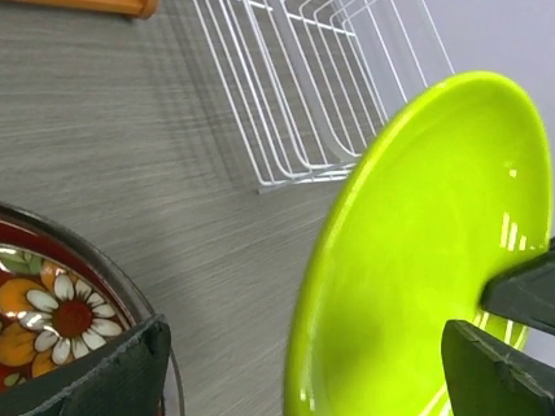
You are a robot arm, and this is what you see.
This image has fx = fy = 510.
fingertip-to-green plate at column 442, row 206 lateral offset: right: 0.05 meters
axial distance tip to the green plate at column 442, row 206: 0.05 meters
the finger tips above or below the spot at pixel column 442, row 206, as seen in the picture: below
